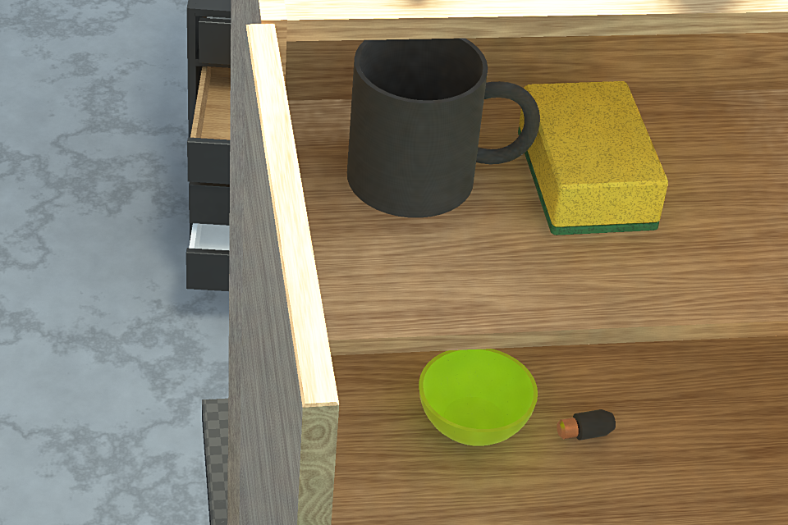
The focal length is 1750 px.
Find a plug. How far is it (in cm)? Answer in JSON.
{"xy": [587, 425], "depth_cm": 125.3}
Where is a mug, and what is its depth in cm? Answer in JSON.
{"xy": [424, 136], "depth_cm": 105.2}
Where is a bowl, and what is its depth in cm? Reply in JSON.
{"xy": [477, 395], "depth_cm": 128.5}
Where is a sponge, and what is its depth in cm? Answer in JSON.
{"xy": [594, 160], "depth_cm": 108.6}
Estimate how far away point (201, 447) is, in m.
2.752
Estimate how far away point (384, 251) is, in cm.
106.9
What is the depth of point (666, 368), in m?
1.327
